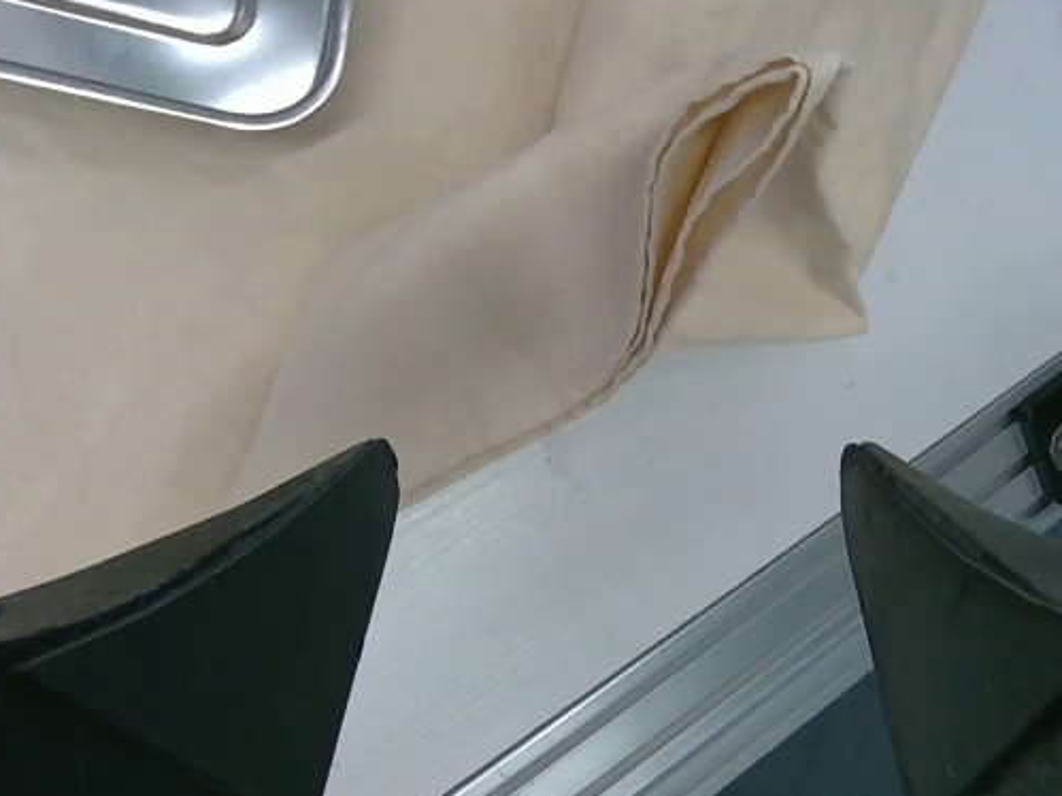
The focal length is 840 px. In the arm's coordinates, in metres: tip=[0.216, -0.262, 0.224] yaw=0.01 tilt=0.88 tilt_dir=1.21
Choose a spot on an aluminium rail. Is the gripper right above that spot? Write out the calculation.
Aluminium rail: pixel (675, 692)
Spot straight below the gripper: (443, 363)
Offset right in the picture: about 0.107 m
Offset up in the picture: about -0.162 m
Picture right, in the arm's axes = (cos(yaw), sin(yaw)) = (cos(0.01), sin(0.01)) = (1.000, 0.010)
Picture up, in the arm's axes = (-sin(yaw), cos(yaw)) = (-0.010, 1.000)
Move = offset right * picture right + offset up * picture up = 0.107 * (1.000, 0.010) + (-0.162) * (-0.010, 1.000) = (0.109, -0.161) m
Goal = tip + move = (0.216, -0.262) + (0.109, -0.161) = (0.325, -0.423) m
Distance to move = sqrt(0.109^2 + (-0.161)^2) = 0.194 m
Lined up (within 0.02 m)? 0.194 >= 0.02, so no
